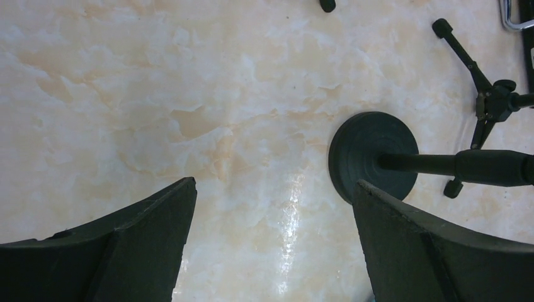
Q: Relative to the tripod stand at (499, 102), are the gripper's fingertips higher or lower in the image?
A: lower
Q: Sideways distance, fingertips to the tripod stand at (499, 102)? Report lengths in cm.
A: right by 26.7
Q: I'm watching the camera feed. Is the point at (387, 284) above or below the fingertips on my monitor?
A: below
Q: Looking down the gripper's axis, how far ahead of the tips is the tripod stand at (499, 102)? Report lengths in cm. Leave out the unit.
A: 16.6
